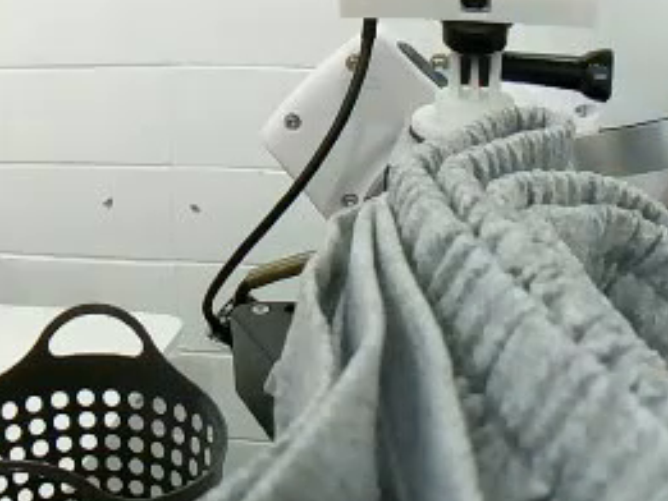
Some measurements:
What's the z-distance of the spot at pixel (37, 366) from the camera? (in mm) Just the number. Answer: 710
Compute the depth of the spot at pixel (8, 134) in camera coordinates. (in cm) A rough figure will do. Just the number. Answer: 170
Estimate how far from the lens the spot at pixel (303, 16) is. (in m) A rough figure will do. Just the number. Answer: 1.62
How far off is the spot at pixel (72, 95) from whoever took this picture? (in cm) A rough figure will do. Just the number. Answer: 168
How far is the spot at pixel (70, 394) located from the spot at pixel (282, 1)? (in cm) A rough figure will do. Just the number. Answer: 106
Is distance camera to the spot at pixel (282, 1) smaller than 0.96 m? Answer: No.
